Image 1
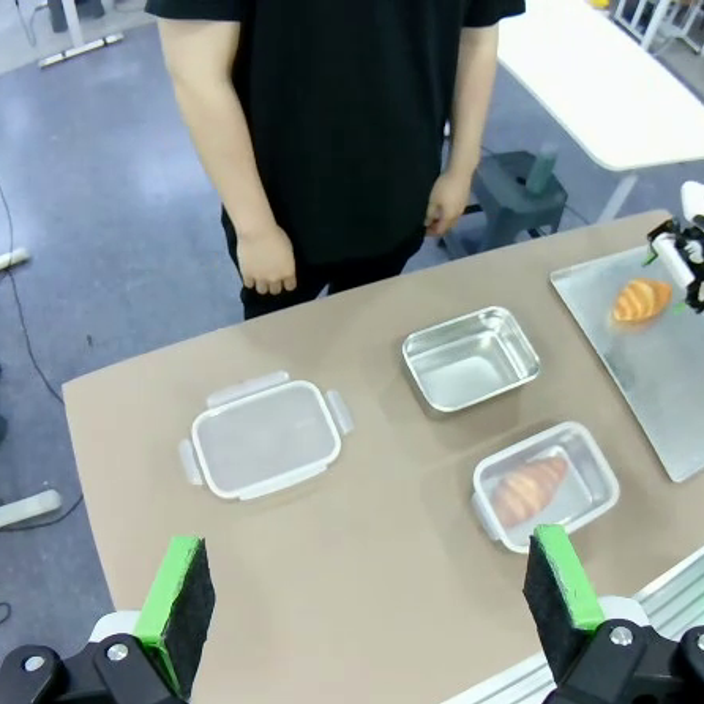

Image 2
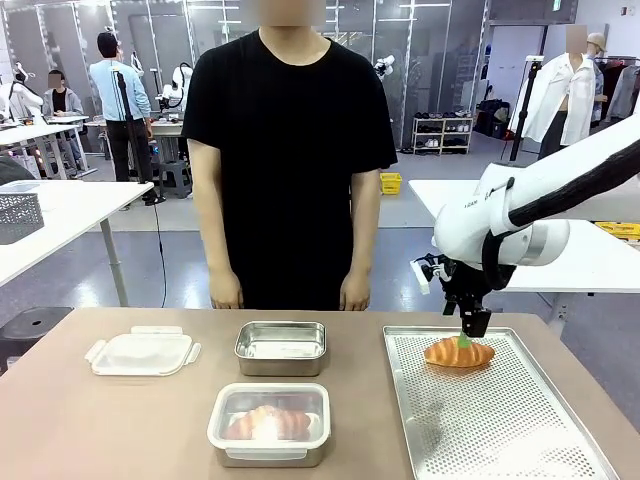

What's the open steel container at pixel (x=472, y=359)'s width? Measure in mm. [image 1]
177 millimetres
